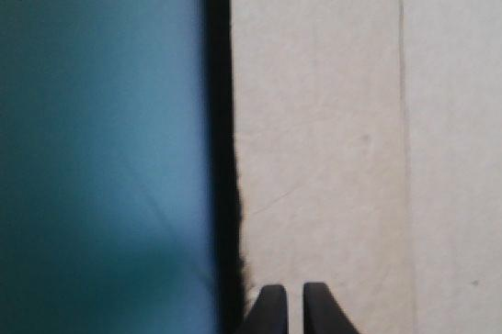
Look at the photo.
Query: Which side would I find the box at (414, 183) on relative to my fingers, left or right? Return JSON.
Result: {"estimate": "right"}
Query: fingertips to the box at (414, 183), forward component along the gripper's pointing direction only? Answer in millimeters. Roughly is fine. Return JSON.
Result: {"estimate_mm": 138}
